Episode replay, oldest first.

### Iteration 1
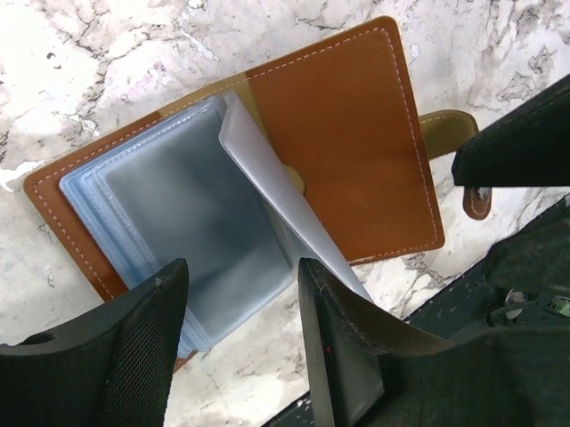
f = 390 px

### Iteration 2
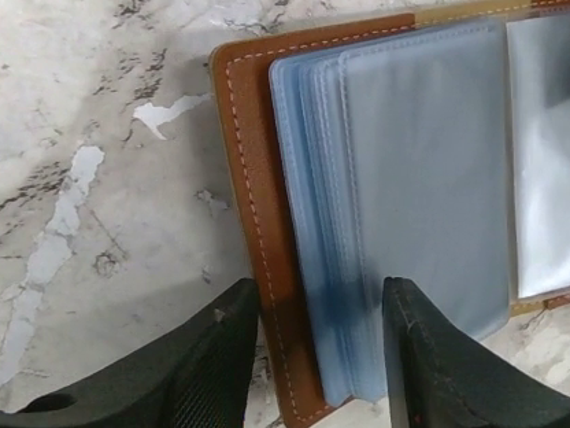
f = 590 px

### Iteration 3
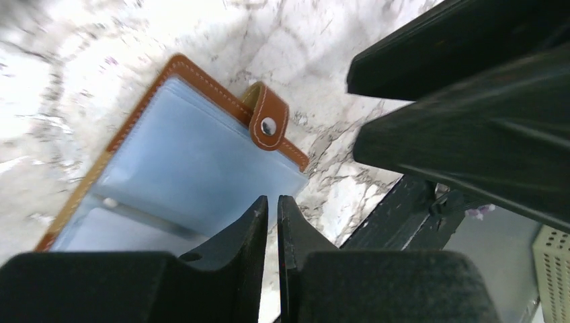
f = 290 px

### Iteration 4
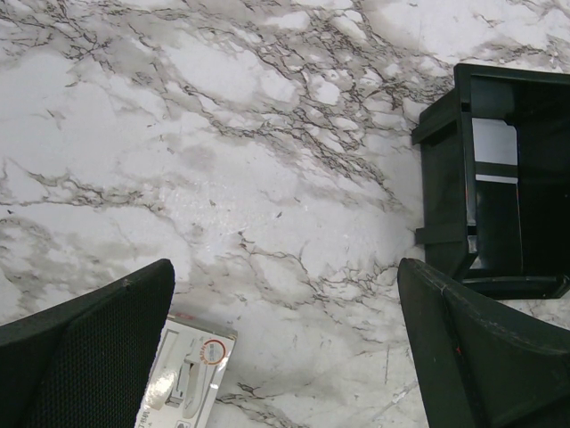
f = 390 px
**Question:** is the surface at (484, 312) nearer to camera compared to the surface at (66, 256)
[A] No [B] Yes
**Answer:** B

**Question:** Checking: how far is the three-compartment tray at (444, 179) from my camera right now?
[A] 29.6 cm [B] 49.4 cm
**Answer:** A

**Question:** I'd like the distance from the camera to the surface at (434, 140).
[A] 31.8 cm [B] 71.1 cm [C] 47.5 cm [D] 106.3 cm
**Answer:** A

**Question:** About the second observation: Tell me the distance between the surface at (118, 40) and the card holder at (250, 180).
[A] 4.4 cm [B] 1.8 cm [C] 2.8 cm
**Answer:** A

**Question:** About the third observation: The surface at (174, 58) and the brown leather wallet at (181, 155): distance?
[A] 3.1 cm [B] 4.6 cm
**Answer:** B

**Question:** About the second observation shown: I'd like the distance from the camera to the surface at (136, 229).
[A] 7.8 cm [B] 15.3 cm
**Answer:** B

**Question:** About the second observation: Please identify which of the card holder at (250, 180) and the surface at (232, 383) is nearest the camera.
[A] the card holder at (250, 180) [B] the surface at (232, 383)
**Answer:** B

